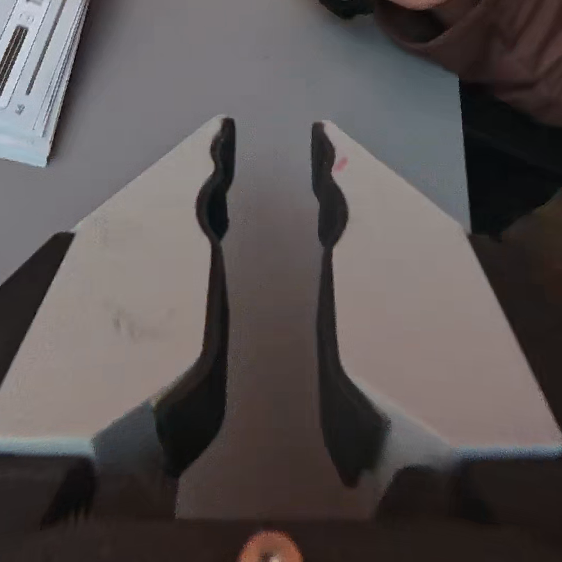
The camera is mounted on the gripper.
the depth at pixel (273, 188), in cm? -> 22.3 cm from the camera.
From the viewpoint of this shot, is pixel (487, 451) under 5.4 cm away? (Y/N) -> N
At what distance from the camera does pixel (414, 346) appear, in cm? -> That's 7.8 cm.
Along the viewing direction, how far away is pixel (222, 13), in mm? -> I'd estimate 255 mm.
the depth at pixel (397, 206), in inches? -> 4.0 in from the camera.
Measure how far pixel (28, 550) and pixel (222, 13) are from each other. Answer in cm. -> I'd say 25.3 cm.
